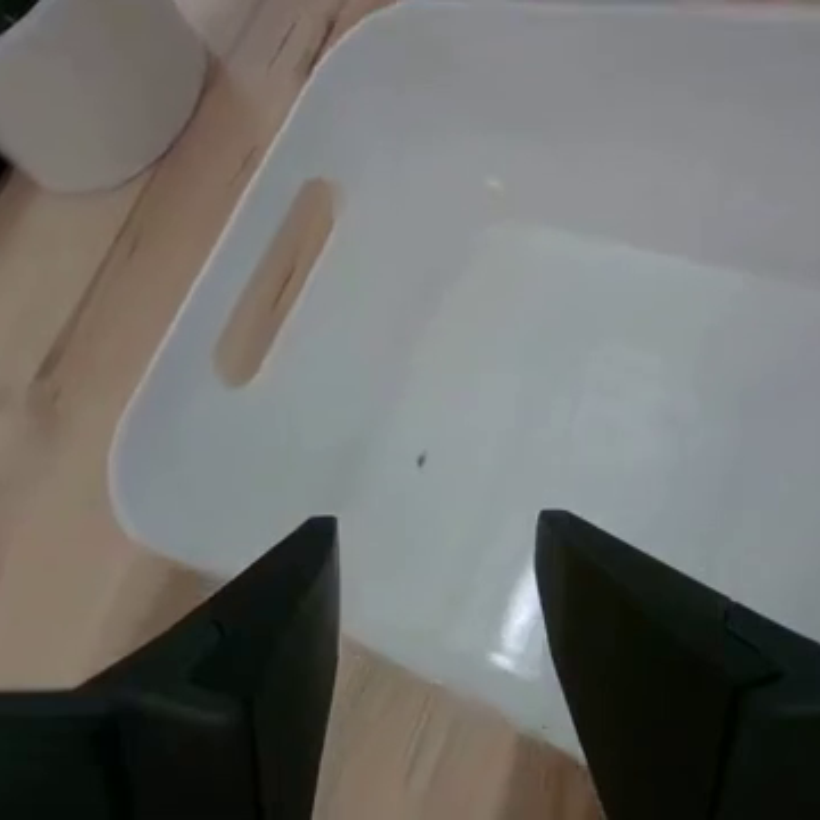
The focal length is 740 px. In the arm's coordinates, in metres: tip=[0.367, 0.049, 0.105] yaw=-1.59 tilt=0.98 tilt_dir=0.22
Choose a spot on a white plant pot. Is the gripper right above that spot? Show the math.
White plant pot: at (74, 92)
Where the gripper would land: (534, 689)
Gap right in the image ~ -0.137 m
Gap up in the image ~ 0.215 m
Image right, in the arm's axes = (cos(yaw), sin(yaw)) = (cos(-1.59), sin(-1.59)) = (-0.019, -1.000)
Image up, in the arm's axes = (-sin(yaw), cos(yaw)) = (1.000, -0.019)
Move = gap right * image right + gap up * image up = -0.137 * (-0.019, -1.000) + 0.215 * (1.000, -0.019) = (0.218, 0.133) m
New position = tip + move = (0.367, 0.049) + (0.218, 0.133) = (0.585, 0.182) m
Distance to move = sqrt(0.218**2 + 0.133**2) = 0.255 m
Lined up (within 0.02 m)? 0.255 >= 0.02, so no
